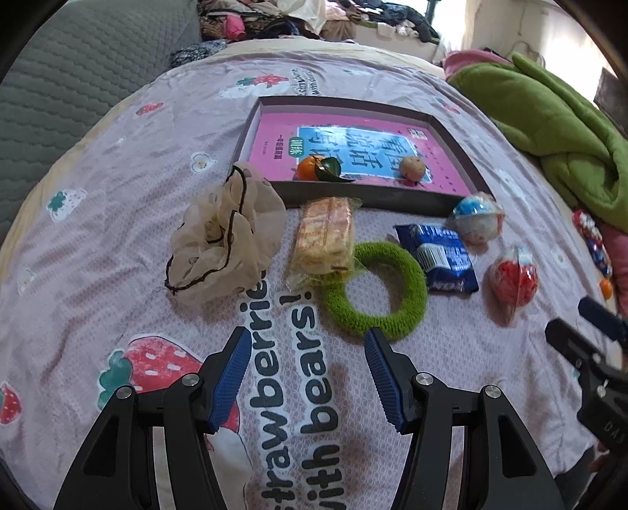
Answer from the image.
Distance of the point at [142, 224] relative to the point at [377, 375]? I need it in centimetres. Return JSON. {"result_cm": 24.1}
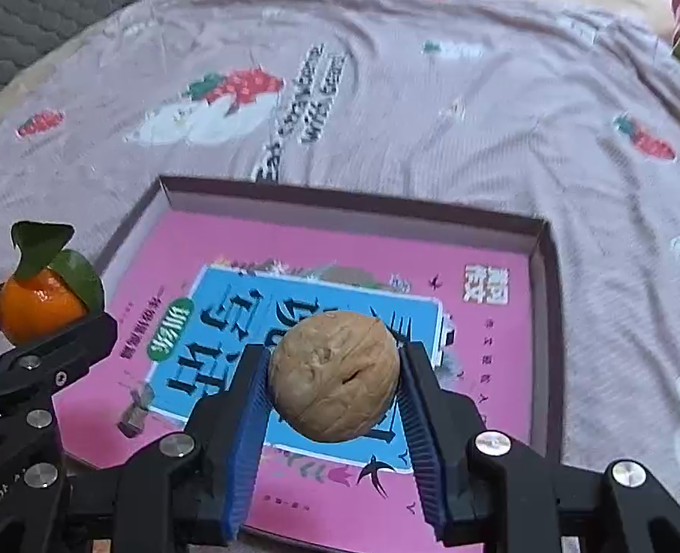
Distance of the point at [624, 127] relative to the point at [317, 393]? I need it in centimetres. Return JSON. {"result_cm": 44.8}
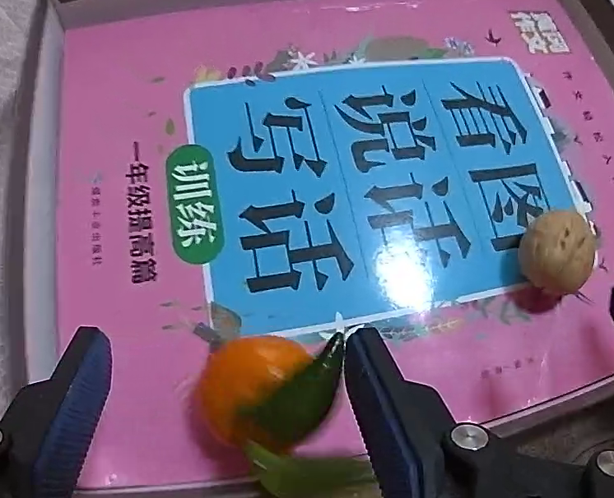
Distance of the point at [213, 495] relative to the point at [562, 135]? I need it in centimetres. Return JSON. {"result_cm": 21.5}
